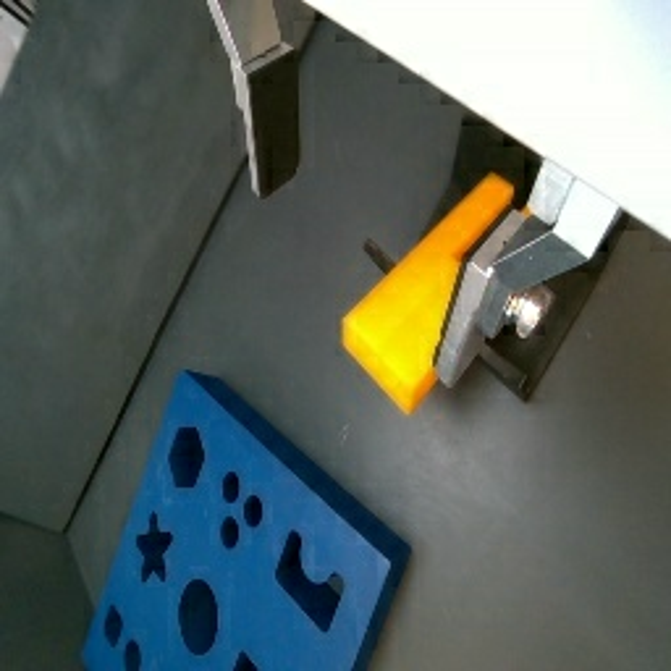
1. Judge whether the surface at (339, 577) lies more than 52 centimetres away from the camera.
no
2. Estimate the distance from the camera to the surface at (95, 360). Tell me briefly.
Somewhere near 45.6 centimetres.
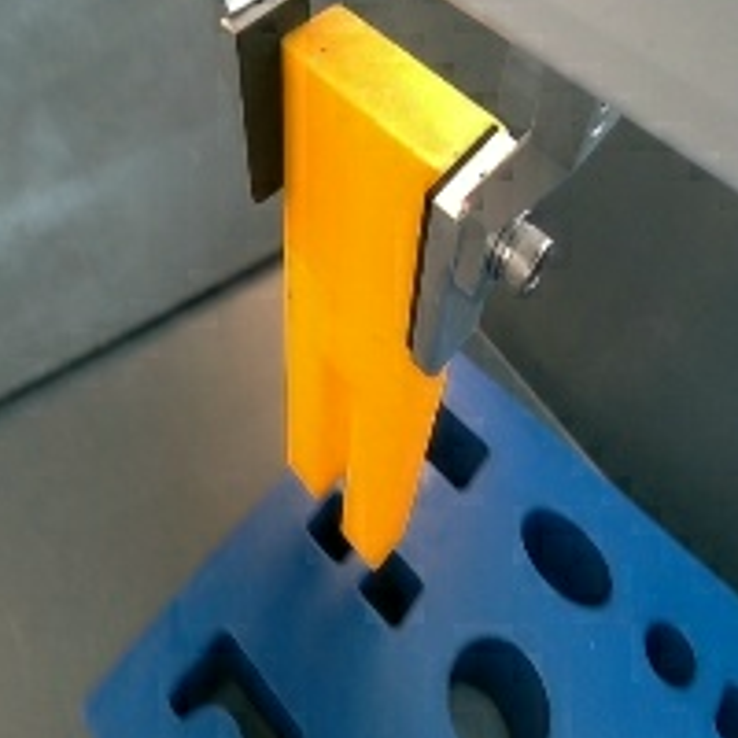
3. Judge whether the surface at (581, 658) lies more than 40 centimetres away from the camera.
no
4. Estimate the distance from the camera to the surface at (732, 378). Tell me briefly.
Somewhere near 31.1 centimetres.
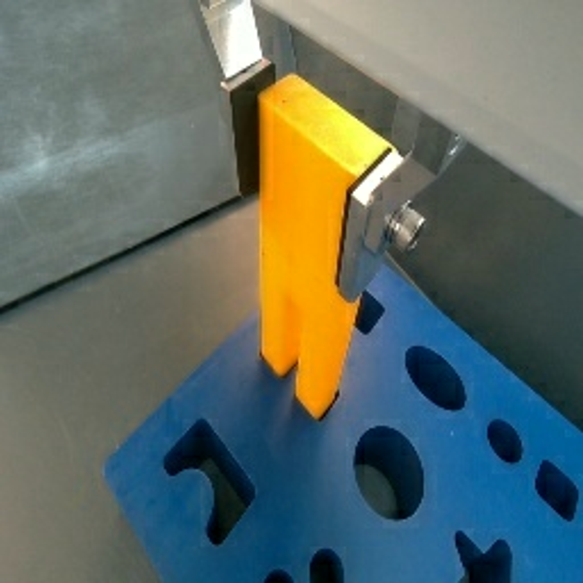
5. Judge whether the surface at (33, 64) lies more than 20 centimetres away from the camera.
yes
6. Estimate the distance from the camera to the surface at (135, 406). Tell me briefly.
Somewhere near 27.4 centimetres.
